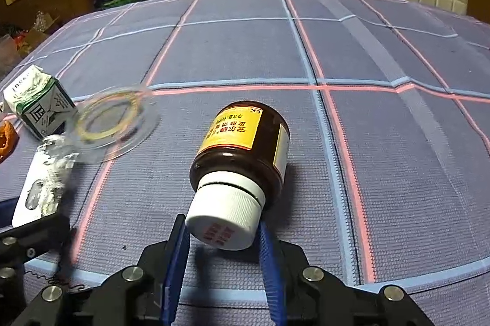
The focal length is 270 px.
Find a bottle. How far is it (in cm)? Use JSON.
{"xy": [236, 172], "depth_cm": 11.2}
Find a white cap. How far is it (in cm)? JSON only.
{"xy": [227, 206], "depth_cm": 10.4}
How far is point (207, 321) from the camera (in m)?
0.106
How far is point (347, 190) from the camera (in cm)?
14.2
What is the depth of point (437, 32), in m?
0.286
